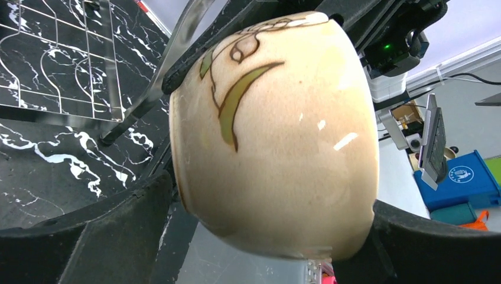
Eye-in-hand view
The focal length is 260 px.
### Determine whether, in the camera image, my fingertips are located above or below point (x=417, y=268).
above

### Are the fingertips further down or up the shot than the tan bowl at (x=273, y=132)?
down

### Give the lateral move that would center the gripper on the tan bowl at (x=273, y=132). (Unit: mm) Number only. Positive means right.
11

